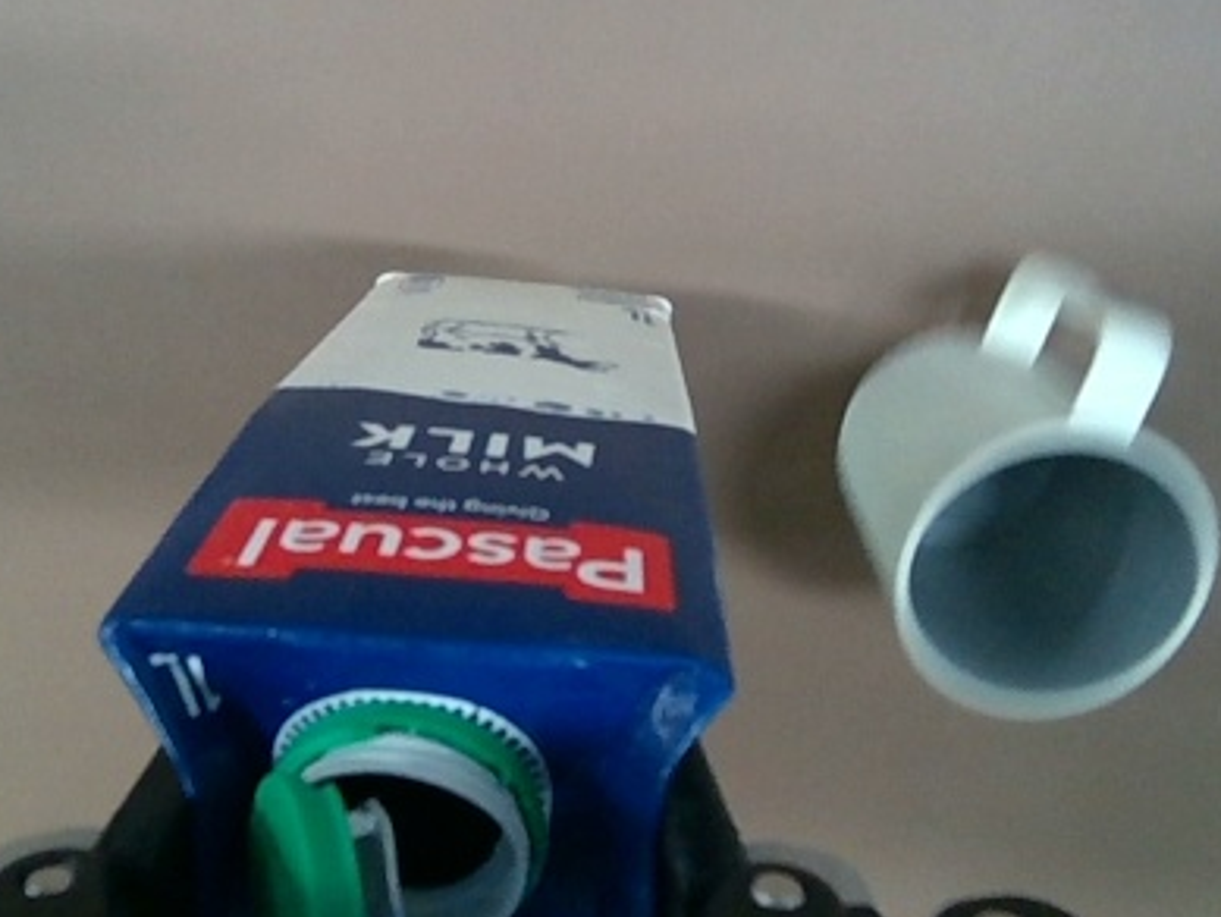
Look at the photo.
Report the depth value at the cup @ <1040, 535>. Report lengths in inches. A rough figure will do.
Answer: 15 in
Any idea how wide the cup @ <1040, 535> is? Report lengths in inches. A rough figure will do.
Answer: 3 in
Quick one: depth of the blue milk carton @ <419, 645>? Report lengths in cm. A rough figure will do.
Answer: 12 cm
